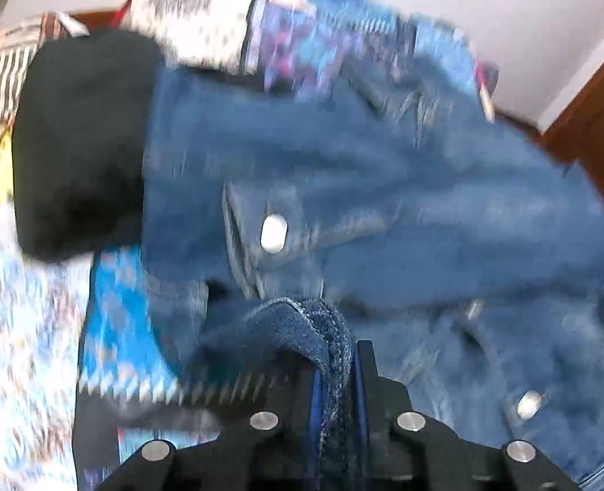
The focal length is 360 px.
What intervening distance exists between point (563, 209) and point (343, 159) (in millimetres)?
255

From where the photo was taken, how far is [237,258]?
0.824 feet

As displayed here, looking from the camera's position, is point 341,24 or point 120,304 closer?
point 120,304

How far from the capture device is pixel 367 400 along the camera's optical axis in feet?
0.27

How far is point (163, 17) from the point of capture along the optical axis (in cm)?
37.4

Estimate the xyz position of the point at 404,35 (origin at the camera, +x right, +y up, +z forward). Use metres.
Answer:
(0.190, 0.419, 0.593)

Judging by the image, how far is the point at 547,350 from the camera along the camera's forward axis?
208 mm

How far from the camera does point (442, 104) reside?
340mm

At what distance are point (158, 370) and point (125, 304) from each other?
0.189 feet

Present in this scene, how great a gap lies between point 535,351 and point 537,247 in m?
0.12

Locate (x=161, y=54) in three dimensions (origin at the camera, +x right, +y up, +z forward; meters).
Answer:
(-0.159, 0.211, 0.331)

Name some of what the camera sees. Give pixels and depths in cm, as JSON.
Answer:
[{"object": "black garment", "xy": [78, 145], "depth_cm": 20.3}]

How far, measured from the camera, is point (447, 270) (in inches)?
10.38

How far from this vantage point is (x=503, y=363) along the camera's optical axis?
20.7 centimetres

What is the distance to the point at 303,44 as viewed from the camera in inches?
17.68

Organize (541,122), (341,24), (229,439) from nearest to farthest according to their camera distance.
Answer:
1. (229,439)
2. (341,24)
3. (541,122)

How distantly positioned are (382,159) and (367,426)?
0.806ft

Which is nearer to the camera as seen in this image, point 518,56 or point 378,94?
point 378,94
